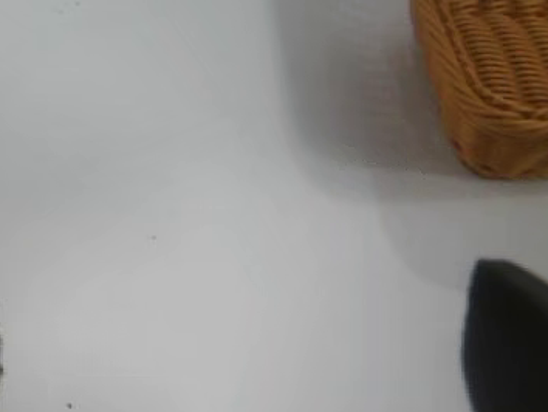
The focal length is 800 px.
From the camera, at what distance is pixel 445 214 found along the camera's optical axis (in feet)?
1.429

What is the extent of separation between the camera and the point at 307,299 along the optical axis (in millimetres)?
396

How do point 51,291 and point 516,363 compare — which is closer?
point 516,363

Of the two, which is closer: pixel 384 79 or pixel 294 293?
pixel 294 293

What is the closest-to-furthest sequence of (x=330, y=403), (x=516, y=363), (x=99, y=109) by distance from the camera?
(x=516, y=363) → (x=330, y=403) → (x=99, y=109)

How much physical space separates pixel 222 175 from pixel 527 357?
343 mm

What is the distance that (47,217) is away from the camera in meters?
0.415

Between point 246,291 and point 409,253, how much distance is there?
8.8cm

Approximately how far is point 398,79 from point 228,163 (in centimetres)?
12.8

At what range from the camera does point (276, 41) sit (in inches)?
20.19

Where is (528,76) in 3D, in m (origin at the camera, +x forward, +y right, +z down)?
(0.494, 0.156, -0.080)

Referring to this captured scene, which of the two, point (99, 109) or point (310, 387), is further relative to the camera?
point (99, 109)

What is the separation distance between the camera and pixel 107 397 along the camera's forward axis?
0.357 metres

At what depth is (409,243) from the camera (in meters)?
0.422

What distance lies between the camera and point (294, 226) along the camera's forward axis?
0.423m

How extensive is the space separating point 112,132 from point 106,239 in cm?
7.6

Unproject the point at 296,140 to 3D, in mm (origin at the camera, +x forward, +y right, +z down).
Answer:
(463, 13, -38)

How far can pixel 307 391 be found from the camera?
0.367 m

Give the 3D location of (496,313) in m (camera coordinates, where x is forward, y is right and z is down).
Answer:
(0.115, 0.031, 0.015)

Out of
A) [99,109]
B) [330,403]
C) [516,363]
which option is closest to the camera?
[516,363]

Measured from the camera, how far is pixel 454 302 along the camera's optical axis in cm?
40.2

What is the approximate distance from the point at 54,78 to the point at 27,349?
0.181 metres

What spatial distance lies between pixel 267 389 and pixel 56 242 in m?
0.131
